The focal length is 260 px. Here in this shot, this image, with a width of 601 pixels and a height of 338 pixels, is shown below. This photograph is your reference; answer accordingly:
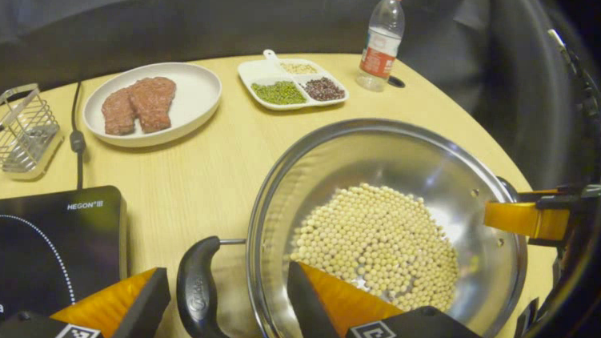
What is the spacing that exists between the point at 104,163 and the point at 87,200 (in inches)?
4.76

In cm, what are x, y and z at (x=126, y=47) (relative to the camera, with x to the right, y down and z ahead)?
(-31.1, -26.8, 35.1)

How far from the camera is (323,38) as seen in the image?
515 millimetres

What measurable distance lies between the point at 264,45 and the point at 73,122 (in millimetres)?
408

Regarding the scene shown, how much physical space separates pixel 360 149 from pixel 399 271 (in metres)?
0.136

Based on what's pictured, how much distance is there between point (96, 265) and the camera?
11.9 cm

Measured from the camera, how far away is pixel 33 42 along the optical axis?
222 mm

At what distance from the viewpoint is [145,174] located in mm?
245

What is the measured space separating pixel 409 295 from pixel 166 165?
0.298 meters

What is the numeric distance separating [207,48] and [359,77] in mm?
305

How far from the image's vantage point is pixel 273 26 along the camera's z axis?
448 mm

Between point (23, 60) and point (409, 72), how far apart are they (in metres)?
0.893

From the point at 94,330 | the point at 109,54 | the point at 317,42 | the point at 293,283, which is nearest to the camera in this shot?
the point at 94,330

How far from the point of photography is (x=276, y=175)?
0.172m

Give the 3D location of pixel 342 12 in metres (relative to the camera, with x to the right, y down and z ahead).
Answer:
(0.124, -0.384, 0.472)

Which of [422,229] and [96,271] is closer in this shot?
[96,271]

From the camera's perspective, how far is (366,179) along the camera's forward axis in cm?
26.5

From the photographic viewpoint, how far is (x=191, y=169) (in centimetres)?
26.3

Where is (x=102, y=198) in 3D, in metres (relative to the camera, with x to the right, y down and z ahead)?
(-0.153, 0.029, 0.156)

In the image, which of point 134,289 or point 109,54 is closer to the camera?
point 134,289

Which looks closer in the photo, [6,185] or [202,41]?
[6,185]

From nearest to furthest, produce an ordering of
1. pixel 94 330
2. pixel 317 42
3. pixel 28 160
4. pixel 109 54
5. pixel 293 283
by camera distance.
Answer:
pixel 94 330
pixel 293 283
pixel 28 160
pixel 109 54
pixel 317 42

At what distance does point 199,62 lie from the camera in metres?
0.441
